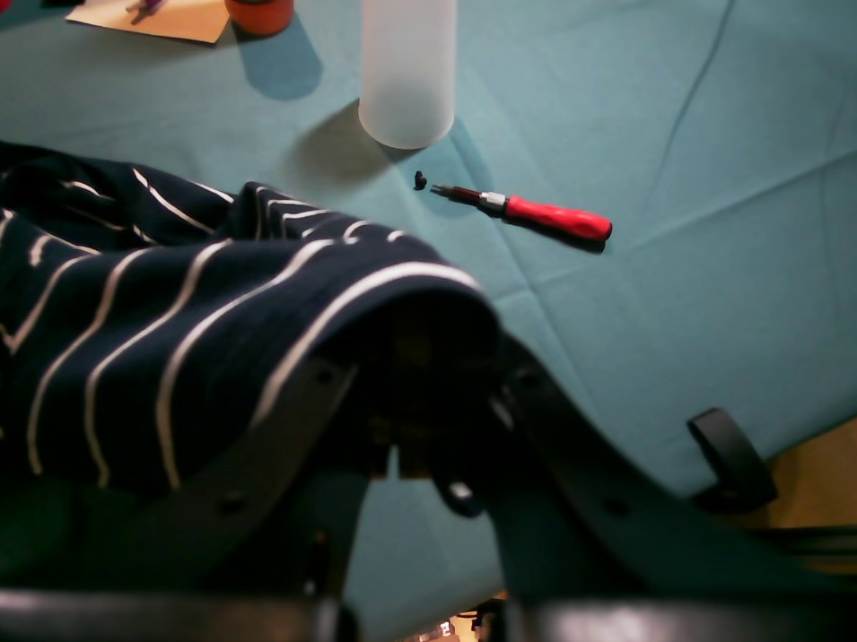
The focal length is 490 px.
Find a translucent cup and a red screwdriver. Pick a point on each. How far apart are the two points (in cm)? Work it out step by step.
Translucent cup: at (406, 71), depth ≈ 36.5 cm
Red screwdriver: at (551, 216), depth ≈ 38.1 cm
Difference across the image ≈ 15.3 cm
Depth difference = 38.1 - 36.5 = 1.6 cm
Distance = sqrt(difference across the image^2 + depth difference^2) = sqrt(15.3^2 + 1.6^2) = 15.4 cm
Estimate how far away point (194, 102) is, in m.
0.418
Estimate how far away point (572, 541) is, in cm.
5.9
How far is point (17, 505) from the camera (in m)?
0.289
